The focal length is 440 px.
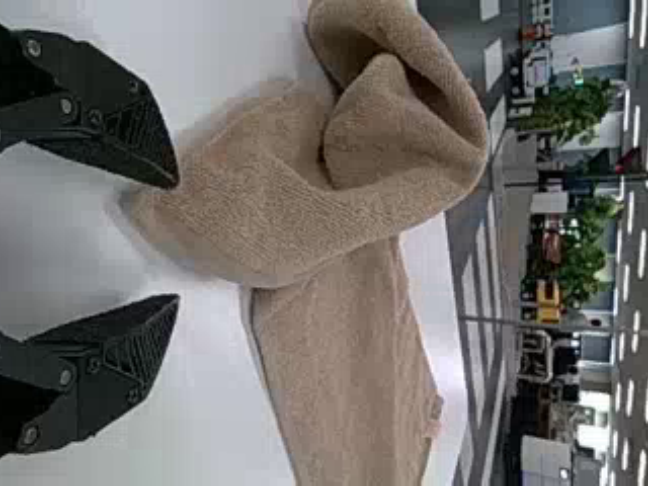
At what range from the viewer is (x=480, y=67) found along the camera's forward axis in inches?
222.38

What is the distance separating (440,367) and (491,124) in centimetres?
641.5

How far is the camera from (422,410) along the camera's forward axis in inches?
21.95

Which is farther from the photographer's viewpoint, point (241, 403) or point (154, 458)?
point (241, 403)

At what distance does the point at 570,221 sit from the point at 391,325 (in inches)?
507.86

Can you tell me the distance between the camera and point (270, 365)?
275 millimetres

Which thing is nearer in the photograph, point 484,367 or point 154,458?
point 154,458

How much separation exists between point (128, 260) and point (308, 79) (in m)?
0.20

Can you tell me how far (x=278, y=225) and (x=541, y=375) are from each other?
31.434 feet

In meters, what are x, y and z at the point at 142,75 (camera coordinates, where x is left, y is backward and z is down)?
(0.085, -0.207, -0.079)

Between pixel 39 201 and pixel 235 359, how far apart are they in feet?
0.44

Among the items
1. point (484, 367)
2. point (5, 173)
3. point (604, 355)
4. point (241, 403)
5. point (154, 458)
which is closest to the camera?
point (5, 173)

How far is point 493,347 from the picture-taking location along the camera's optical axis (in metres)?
6.33

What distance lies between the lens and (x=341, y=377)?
1.173 feet

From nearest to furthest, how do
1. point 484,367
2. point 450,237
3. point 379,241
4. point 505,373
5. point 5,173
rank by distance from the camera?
1. point 5,173
2. point 379,241
3. point 450,237
4. point 484,367
5. point 505,373

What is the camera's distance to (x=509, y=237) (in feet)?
25.18

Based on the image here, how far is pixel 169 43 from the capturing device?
0.22 meters

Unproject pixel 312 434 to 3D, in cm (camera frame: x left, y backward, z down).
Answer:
(0.8, -32.5, 14.2)

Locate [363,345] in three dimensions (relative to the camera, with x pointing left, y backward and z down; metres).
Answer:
(-0.034, -0.380, 0.089)

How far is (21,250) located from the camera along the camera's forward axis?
166 millimetres

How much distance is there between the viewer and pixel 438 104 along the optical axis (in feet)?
0.96

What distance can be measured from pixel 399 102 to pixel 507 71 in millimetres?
8911

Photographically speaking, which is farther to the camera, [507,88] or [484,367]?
[507,88]
